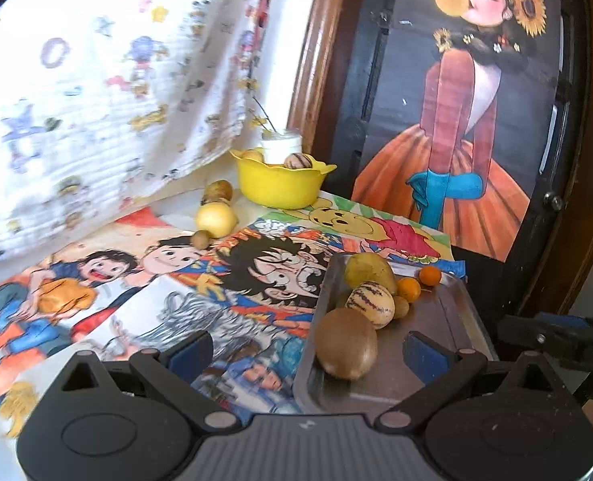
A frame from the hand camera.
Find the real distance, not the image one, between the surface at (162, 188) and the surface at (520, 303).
approx. 117.9 centimeters
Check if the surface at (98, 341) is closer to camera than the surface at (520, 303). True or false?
true
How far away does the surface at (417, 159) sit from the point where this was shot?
approx. 85.3 centimeters
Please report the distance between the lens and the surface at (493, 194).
approx. 80.9 centimeters
